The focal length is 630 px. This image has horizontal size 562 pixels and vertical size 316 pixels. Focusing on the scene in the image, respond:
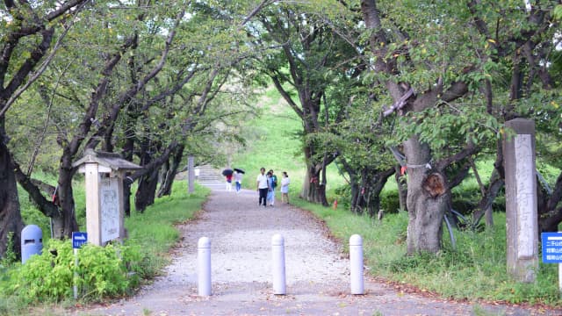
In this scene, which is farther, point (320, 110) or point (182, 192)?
point (182, 192)

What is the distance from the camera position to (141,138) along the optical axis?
66.5 feet

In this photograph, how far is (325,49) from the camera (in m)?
26.0

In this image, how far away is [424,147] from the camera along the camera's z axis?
37.0 feet

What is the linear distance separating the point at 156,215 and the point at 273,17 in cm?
937

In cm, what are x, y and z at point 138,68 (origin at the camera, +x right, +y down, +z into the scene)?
(-430, -269, 1911)

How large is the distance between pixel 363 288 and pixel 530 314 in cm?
266

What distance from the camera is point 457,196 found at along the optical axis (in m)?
27.5

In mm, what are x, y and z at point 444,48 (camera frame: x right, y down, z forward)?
(2685, -1792, 10391)

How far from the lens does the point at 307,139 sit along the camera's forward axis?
25141 mm

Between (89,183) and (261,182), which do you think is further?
(261,182)

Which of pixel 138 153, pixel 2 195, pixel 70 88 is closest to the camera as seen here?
pixel 2 195

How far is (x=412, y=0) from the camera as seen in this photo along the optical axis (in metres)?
12.2

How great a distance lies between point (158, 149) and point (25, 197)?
9.06 metres

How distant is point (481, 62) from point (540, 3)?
4.53 feet

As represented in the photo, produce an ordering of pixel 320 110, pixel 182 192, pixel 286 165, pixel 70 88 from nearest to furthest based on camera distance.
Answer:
pixel 70 88 < pixel 320 110 < pixel 182 192 < pixel 286 165

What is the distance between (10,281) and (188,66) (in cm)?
1219

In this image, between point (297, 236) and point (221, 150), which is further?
point (221, 150)

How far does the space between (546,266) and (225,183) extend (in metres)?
50.1

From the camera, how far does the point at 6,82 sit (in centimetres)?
1669

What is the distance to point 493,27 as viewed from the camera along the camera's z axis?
11125 mm

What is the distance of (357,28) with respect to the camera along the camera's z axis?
19.0 metres

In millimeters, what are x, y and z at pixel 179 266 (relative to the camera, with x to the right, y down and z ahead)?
(-2044, 2186, 12773)
